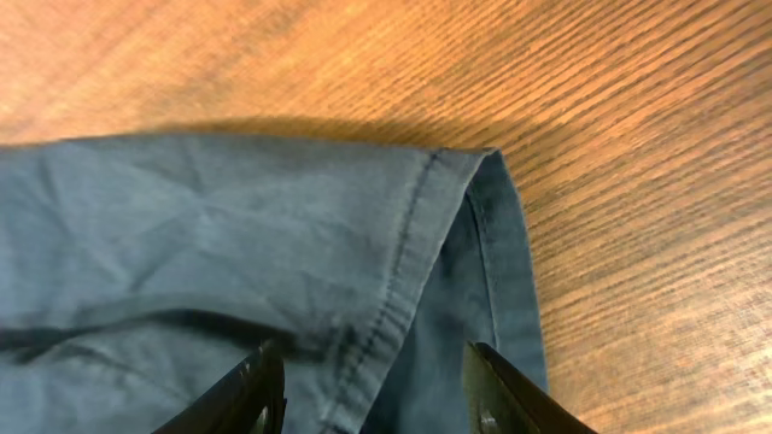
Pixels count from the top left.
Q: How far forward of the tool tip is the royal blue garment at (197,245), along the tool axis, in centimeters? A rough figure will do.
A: Roughly 5 centimeters.
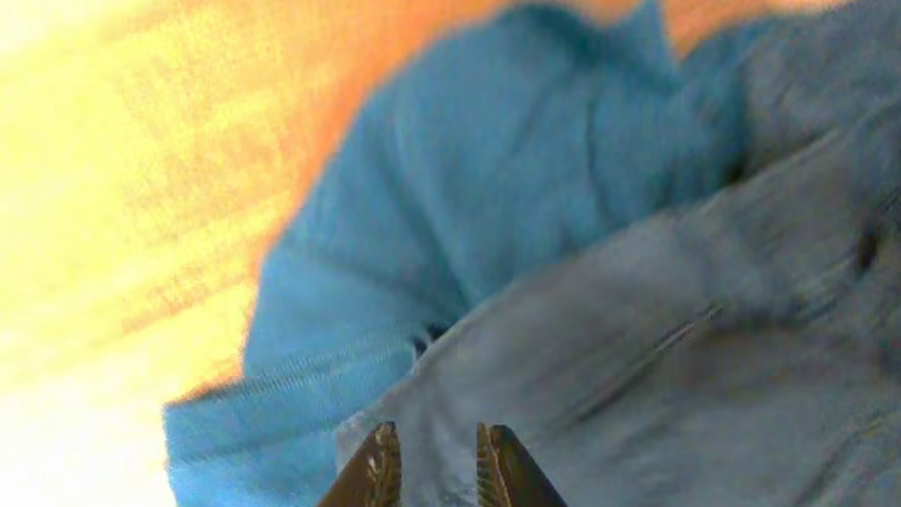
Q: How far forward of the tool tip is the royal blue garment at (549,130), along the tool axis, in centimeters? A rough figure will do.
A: Roughly 15 centimeters.
